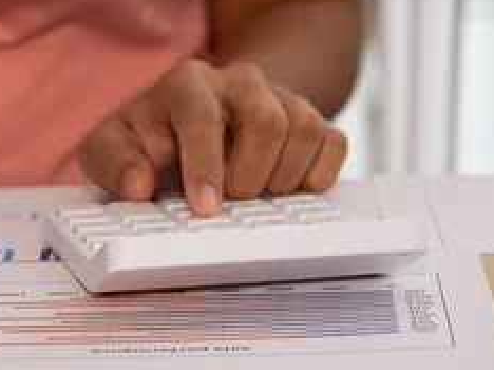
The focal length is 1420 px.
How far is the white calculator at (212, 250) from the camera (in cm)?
63.4
